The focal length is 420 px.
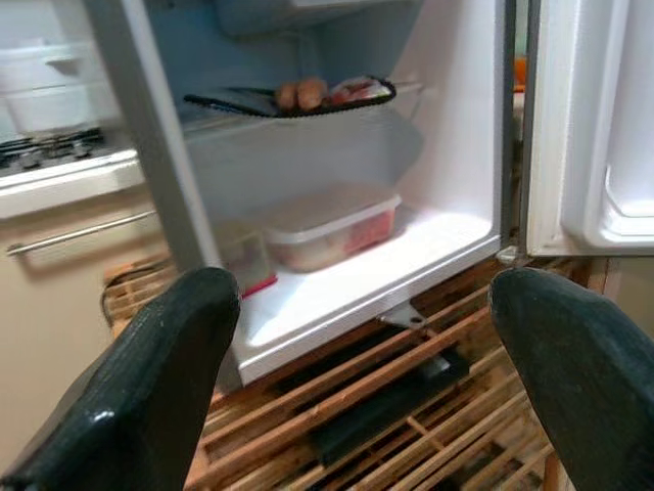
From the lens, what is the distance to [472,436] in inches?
21.58

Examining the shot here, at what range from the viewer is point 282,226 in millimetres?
499

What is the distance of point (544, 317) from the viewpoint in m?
0.080

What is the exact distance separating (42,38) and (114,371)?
1.104 metres

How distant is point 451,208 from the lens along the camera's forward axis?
582mm

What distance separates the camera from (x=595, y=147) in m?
0.389

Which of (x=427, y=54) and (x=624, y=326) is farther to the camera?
(x=427, y=54)

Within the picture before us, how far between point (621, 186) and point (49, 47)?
108.0 cm

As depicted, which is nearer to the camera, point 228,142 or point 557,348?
point 557,348

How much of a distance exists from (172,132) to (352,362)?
26.4cm

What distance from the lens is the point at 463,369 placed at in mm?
604

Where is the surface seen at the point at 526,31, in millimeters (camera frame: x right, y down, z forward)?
(205, -223, 429)

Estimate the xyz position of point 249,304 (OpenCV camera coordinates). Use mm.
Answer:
(-90, 66, 464)

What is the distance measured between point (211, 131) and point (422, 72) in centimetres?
28.5

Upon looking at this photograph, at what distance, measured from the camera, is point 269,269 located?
490 millimetres

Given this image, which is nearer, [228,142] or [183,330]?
[183,330]

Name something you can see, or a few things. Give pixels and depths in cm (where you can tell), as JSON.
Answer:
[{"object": "small jar", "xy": [245, 258], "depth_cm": 47.4}, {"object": "clear lidded container", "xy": [327, 226]}]

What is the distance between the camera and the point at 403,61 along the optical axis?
0.552 meters
